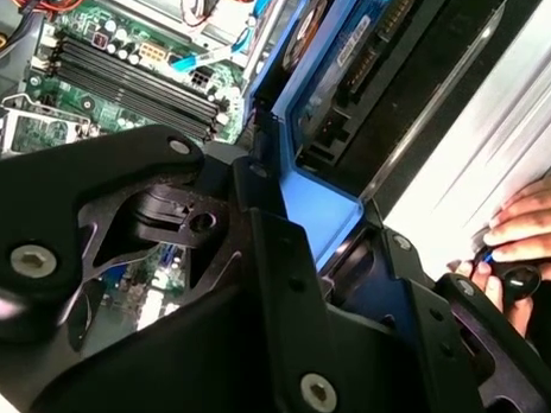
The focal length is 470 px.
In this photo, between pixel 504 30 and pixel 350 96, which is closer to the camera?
pixel 350 96

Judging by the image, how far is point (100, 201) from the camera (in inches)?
3.36

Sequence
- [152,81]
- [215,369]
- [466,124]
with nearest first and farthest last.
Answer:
[215,369] < [152,81] < [466,124]

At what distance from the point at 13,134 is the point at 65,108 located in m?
0.046

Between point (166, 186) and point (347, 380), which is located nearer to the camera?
point (347, 380)

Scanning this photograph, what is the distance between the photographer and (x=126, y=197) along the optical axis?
3.66 inches

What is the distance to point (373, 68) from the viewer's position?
0.122 meters

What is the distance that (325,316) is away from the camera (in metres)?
0.080

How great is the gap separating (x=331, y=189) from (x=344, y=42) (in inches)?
1.64

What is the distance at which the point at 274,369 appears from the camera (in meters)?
0.066

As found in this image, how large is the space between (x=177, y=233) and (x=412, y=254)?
6.0cm

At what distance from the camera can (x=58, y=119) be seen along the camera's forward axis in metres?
0.382

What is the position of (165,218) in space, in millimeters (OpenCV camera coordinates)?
(-24, 3, 105)

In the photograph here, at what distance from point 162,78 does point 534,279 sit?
390 millimetres

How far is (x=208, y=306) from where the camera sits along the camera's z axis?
80 mm

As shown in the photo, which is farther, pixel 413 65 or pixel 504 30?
pixel 504 30

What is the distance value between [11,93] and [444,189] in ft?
1.298

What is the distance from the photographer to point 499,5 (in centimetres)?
11.1

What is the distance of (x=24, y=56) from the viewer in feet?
1.236

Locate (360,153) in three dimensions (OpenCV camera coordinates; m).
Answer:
(0.024, -0.015, 0.132)

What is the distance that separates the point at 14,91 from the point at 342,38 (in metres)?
0.346

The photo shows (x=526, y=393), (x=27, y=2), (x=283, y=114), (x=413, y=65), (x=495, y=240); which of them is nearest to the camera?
(x=526, y=393)

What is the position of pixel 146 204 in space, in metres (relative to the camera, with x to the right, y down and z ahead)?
(-0.028, 0.000, 0.101)
